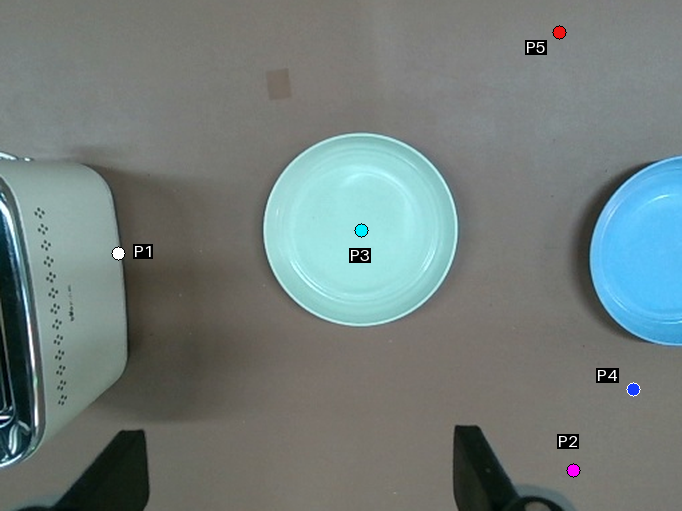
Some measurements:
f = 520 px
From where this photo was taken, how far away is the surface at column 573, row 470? 60 centimetres
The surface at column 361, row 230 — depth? 55 centimetres
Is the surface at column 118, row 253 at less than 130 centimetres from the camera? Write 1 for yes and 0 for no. 1
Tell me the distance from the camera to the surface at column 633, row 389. 58 centimetres
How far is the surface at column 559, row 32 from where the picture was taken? 52 centimetres
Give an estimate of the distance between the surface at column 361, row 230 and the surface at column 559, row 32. 29 centimetres
